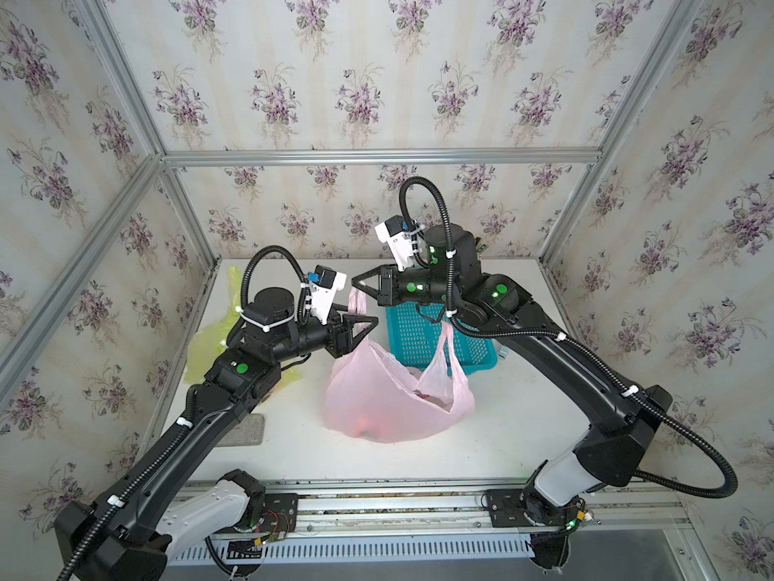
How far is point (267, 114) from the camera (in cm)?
89.8
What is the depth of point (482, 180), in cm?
105.3
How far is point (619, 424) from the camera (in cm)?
42.1
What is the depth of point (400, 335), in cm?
102.8
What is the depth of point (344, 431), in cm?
79.8
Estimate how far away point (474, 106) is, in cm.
89.7
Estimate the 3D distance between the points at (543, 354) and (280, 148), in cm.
84.0
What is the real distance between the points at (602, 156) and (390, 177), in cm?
57.6
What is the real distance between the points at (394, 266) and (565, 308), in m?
0.836
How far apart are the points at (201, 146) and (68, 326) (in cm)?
54.7
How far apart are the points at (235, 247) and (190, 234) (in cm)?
14.7
